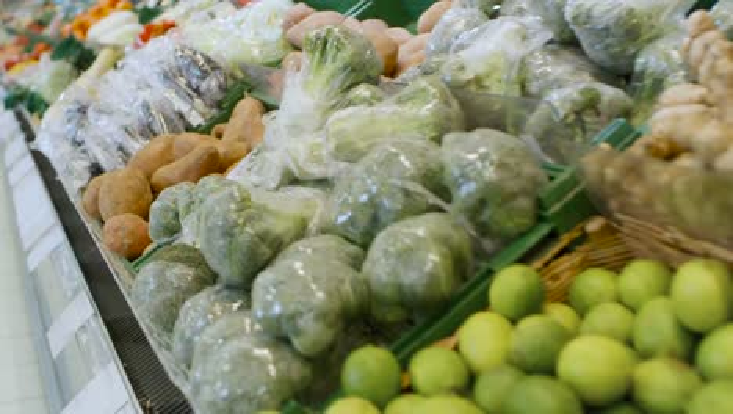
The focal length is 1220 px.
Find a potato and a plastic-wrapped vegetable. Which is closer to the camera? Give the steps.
Potato: at (188, 168), depth ≈ 169.0 cm
Plastic-wrapped vegetable: at (395, 119), depth ≈ 128.2 cm
Depths: 128.2 < 169.0
Closer to the camera: plastic-wrapped vegetable
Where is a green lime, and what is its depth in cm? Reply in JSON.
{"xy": [597, 369], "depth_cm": 95.9}
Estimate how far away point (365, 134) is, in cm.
129.3
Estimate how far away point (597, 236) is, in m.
1.101
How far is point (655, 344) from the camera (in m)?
0.979
